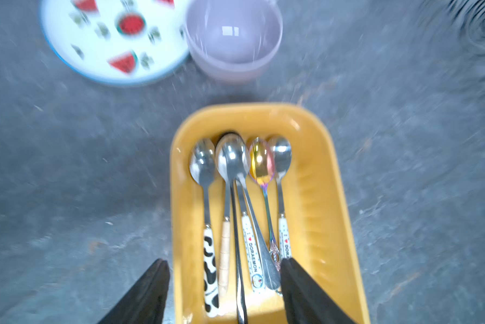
<question>How far am I from the watermelon-print plate near (118, 40), measured at the fingertips in cm? Roughly is fine. Leave out the unit.</question>
<answer>31</answer>
<question>How far does the TCP still need to travel forward to reach the level of the iridescent spoon near (260, 154) in cm? Roughly is fine. Leave out the unit.</question>
<answer>15</answer>
<question>How far to the side of the end effector does the iridescent spoon near (260, 154) lie in cm? Roughly is fine.</question>
<answer>right 5</answer>
